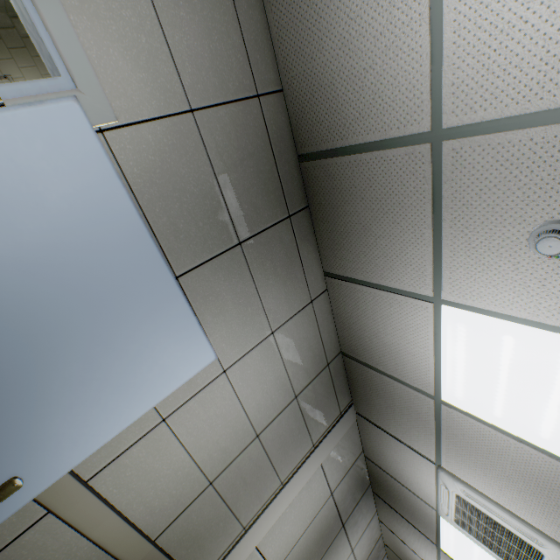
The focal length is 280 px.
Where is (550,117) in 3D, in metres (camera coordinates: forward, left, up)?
(1.08, -1.04, 0.63)

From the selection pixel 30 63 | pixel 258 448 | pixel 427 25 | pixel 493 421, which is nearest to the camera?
pixel 427 25

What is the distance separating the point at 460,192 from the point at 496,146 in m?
0.24

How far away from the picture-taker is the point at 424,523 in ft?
11.9

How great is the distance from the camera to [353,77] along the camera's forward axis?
1.52 m

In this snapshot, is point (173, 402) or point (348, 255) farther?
point (348, 255)

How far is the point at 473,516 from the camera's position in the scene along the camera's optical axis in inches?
105

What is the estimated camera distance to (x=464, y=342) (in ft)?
6.06

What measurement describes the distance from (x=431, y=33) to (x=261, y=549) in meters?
4.22

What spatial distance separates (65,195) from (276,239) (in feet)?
4.28

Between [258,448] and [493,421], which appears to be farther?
[258,448]

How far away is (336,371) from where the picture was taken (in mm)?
3062

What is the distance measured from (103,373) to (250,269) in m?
1.07

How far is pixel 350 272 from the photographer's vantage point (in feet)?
7.54

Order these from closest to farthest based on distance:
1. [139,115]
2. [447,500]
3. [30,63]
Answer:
[139,115]
[447,500]
[30,63]

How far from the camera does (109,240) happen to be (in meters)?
1.30

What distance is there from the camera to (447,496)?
111 inches

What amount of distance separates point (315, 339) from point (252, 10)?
2.46m

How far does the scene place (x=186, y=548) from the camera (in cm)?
219

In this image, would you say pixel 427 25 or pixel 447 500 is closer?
pixel 427 25

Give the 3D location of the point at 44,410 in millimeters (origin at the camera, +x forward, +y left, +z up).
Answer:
(1229, 1035, -574)

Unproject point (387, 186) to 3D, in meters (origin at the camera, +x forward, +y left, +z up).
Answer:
(1.69, -0.65, 0.56)

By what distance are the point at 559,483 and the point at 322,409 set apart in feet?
5.99
